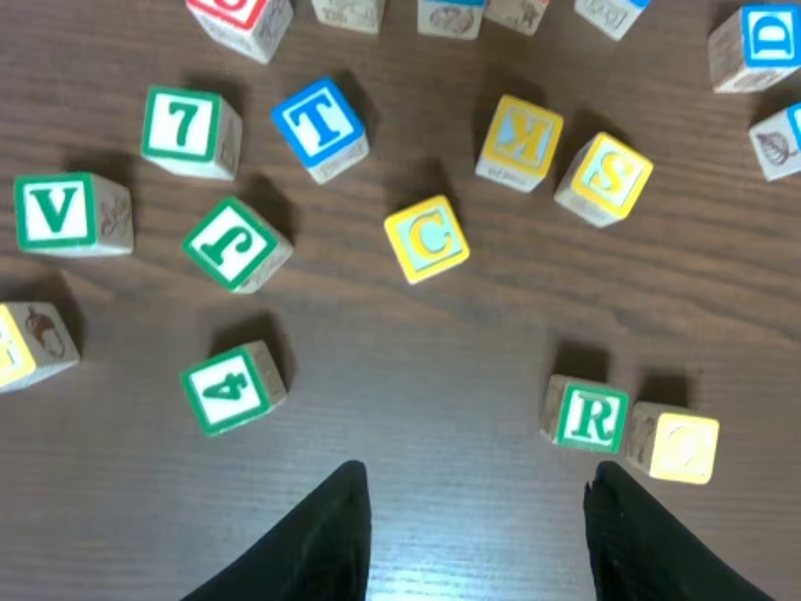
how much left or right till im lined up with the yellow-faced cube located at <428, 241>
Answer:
2.0 cm to the left.
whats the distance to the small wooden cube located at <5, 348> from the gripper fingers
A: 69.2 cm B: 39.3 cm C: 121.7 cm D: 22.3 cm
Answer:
D: 22.3 cm
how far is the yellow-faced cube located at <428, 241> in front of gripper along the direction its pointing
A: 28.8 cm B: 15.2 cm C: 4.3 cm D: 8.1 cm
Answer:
B: 15.2 cm
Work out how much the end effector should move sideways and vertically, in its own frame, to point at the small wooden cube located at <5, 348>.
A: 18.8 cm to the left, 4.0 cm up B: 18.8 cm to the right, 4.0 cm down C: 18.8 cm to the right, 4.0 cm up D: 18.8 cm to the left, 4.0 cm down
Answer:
D: 18.8 cm to the left, 4.0 cm down
